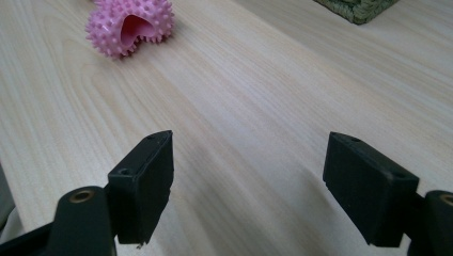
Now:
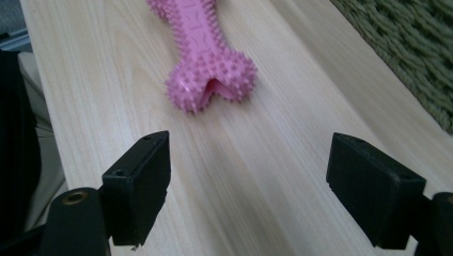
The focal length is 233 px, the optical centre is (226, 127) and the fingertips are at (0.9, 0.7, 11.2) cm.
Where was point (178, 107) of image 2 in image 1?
[102, 48]
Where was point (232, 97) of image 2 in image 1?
[155, 34]
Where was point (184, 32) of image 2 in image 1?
out of view
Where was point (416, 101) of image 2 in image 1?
[323, 8]
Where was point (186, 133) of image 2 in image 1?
[117, 77]
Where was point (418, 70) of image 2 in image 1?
out of view
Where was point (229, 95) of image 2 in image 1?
[152, 33]
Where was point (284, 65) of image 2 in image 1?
[203, 7]
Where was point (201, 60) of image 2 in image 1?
[115, 2]
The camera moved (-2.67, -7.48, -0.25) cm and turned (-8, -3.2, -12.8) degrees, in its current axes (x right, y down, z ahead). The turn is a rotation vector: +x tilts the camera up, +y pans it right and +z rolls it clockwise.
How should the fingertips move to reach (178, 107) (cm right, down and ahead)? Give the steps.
Same point in image 1: (102, 48)
Lens distortion: small
Corrected for the turn = (102, 48) rotated by (8, 3.2, 12.8) degrees = (135, -13)
Disparity in y = -13 - 107 = -120 px
Pixels from centre = -13 - 127 = -140 px
Depth = (focal length * move down - pixels from centre * move ahead) / disparity = (233 * (-7.48) - (-140) * (-0.25)) / (-120) = (-1742.84 - 35) / (-120) = -1777.84 / (-120) = 14.8 cm
Right of the camera = (x - centre x) * depth / focal length = (178 - 226) * 14.8 / 233 = -3.0 cm
Down from the camera = (y - centre y) * depth / focal length = (107 - 127) * 14.8 / 233 = -1.3 cm
From the fingertips = (right, down, depth) - fingertips = (-3.0, -1.3, 14.8) - (0.9, 0.7, 11.2) = (-3.9, -2.0, 3.6) cm
Between the fingers? no
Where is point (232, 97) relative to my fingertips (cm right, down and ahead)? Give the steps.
Same point in image 1: (155, 34)
Lens distortion: small
Corrected for the turn = (155, 34) rotated by (8, 3.2, 12.8) degrees = (192, -18)
Disparity in y = -18 - 97 = -115 px
Pixels from centre = -18 - 127 = -145 px
Depth = (focal length * move down - pixels from centre * move ahead) / disparity = (233 * (-7.48) - (-145) * (-0.25)) / (-115) = (-1742.84 - 36.25) / (-115) = -1779.09 / (-115) = 15.5 cm
Right of the camera = (x - centre x) * depth / focal length = (232 - 226) * 15.5 / 233 = 0.4 cm
Down from the camera = (y - centre y) * depth / focal length = (97 - 127) * 15.5 / 233 = -2.0 cm
From the fingertips = (right, down, depth) - fingertips = (0.4, -2.0, 15.5) - (0.9, 0.7, 11.2) = (-0.5, -2.7, 4.3) cm
Between the fingers? no
